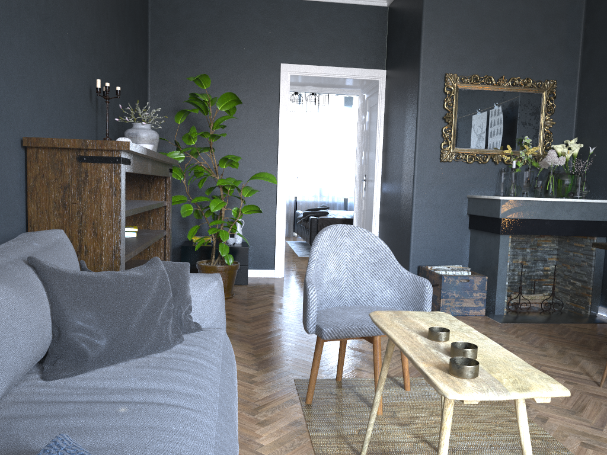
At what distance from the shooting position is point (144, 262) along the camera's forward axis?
4082 mm

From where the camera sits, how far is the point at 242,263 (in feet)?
17.0

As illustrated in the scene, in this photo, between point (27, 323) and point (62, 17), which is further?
point (62, 17)

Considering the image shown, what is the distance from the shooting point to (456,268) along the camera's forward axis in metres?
4.49

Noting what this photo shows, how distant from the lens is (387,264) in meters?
2.65

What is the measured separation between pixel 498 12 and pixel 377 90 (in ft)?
5.50

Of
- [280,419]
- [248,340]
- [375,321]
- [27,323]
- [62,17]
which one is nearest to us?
[27,323]

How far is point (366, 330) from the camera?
2291mm

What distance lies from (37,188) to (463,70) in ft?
12.1

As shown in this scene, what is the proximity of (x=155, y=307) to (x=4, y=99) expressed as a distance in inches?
44.8

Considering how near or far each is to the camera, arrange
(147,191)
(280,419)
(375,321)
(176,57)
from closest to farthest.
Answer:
(375,321)
(280,419)
(147,191)
(176,57)

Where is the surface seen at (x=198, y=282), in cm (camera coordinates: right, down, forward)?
(-44, 20, 222)

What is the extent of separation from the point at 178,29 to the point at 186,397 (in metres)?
4.80

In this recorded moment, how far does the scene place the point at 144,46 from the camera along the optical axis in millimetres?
5211

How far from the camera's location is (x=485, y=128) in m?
4.69

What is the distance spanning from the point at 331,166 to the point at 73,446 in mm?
9547

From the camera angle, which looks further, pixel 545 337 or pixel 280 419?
pixel 545 337

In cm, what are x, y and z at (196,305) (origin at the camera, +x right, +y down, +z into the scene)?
(-44, 29, 217)

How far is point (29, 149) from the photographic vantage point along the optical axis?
233 cm

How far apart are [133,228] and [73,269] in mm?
1750

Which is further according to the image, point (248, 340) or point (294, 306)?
point (294, 306)

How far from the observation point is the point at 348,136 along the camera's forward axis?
1072 centimetres

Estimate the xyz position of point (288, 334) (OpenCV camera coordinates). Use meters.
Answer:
(-0.10, 0.66, 3.54)
